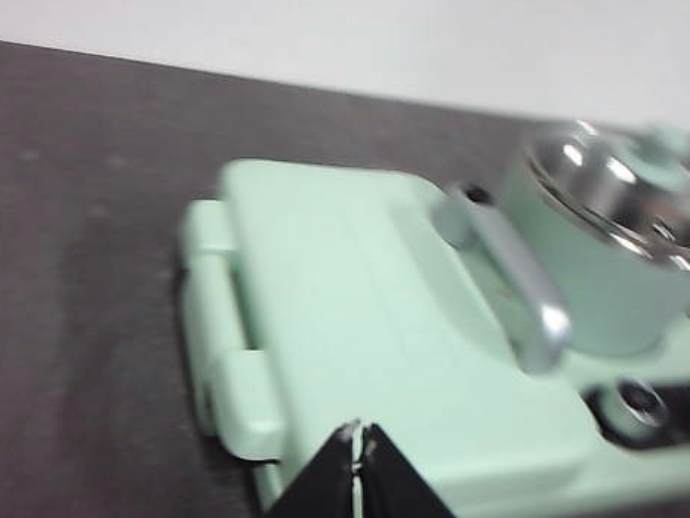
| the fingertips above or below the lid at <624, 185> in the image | below |
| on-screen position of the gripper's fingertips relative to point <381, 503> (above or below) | above |
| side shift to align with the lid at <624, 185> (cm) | right: 17 |
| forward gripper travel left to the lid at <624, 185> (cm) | 33 |
